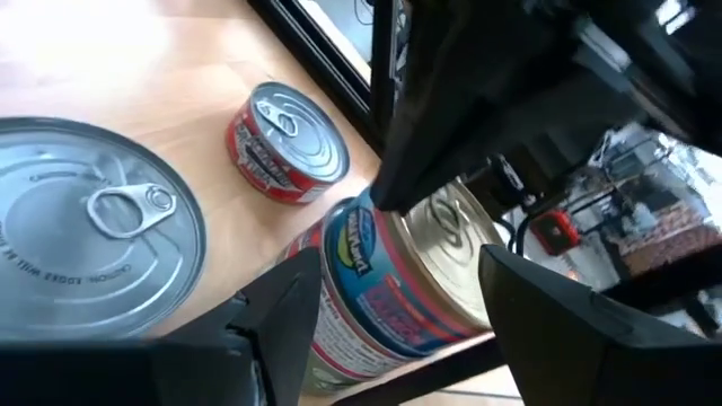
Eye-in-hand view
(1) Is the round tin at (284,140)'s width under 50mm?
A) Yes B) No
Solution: B) No
